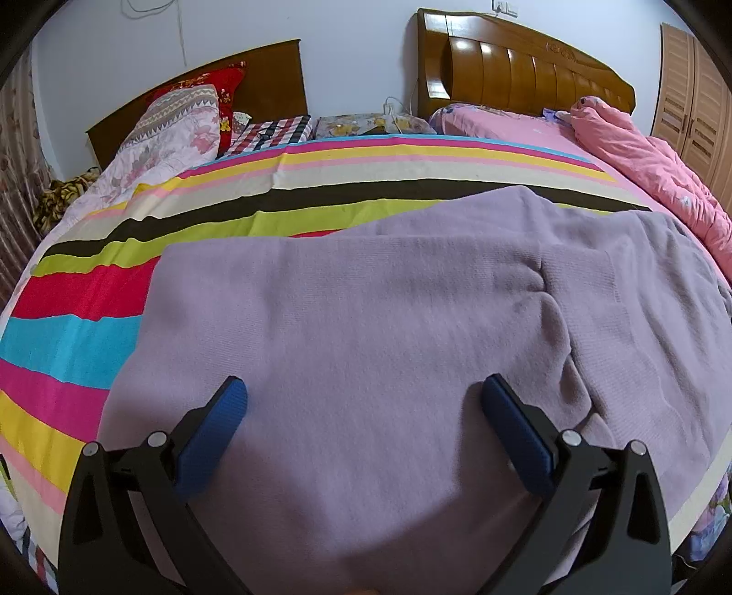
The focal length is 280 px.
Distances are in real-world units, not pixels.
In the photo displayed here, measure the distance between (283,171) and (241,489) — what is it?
324 millimetres

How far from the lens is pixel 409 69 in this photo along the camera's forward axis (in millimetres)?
1124

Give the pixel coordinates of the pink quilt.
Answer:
(649, 151)

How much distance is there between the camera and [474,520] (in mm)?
77

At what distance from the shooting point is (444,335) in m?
0.117

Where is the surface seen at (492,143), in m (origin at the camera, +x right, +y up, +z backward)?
(0.213, 0.264, -0.385)

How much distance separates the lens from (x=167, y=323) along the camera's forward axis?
4.86 inches

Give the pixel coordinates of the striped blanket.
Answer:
(82, 320)

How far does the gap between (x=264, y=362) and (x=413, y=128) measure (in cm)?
124.6

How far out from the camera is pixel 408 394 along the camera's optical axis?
10.4 centimetres

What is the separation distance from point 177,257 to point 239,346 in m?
0.081

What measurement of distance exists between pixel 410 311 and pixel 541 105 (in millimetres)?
1797

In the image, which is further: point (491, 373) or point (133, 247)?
point (133, 247)

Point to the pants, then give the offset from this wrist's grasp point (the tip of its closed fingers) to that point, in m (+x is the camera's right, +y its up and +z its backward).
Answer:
[366, 320], offset (0.001, 0.027, 0.008)

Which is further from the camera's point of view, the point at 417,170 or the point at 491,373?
the point at 417,170

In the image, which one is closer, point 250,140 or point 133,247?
point 133,247

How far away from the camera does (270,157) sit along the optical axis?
35.1 cm

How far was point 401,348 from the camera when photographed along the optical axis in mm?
115

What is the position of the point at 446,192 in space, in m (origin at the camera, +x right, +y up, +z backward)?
(0.081, 0.109, -0.258)

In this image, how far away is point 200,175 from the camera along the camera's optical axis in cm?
34.1
